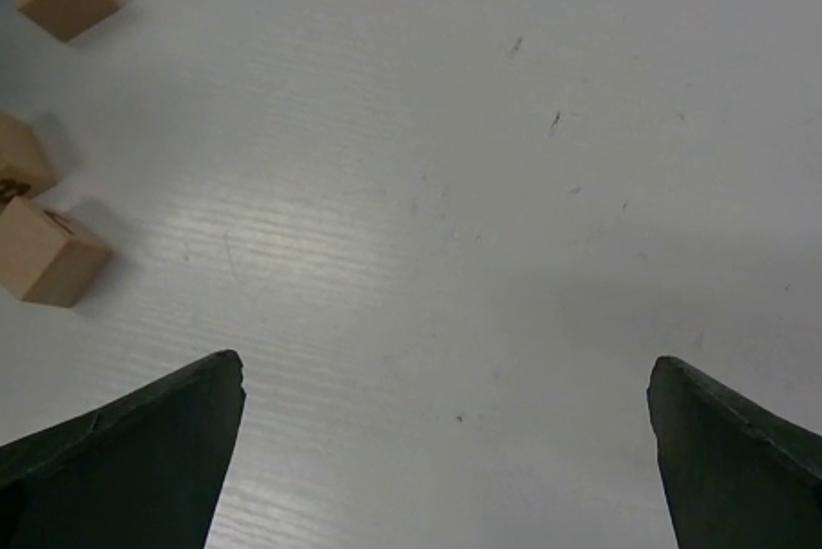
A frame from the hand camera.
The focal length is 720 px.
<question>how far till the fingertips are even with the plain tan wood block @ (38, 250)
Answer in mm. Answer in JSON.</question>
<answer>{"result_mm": 94}</answer>
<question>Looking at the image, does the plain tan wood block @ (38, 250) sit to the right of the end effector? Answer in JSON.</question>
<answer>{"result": false}</answer>
